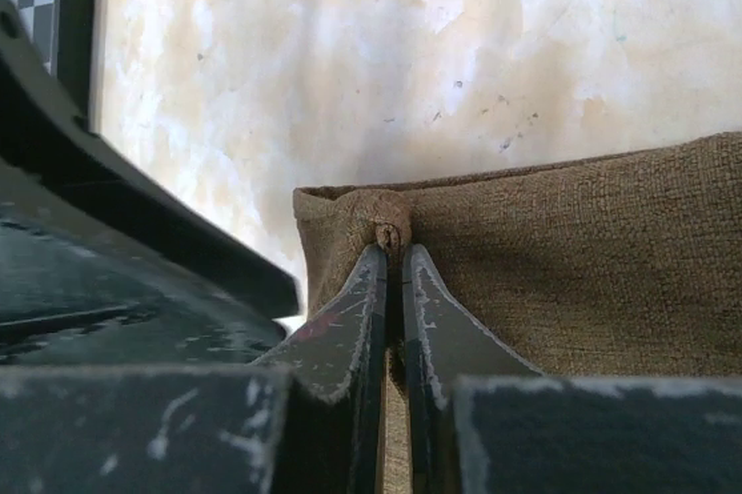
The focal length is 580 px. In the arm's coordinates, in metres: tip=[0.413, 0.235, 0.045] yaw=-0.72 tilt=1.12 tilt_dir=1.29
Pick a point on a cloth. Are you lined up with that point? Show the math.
Cloth: at (741, 253)
Spot straight below the gripper: (462, 253)
Gap right in the image: about 0.076 m
Gap up in the image: about 0.003 m
Image right, in the arm's axes = (cos(yaw), sin(yaw)) = (cos(-0.72), sin(-0.72)) = (0.752, -0.659)
Image up, in the arm's axes = (-sin(yaw), cos(yaw)) = (0.659, 0.752)
Move = gap right * image right + gap up * image up = 0.076 * (0.752, -0.659) + 0.003 * (0.659, 0.752) = (0.059, -0.048) m
Goal = tip + move = (0.413, 0.235) + (0.059, -0.048) = (0.472, 0.187) m
Length of the move = sqrt(0.059^2 + (-0.048)^2) = 0.076 m
Lined up (within 0.02 m)? 0.076 >= 0.02, so no
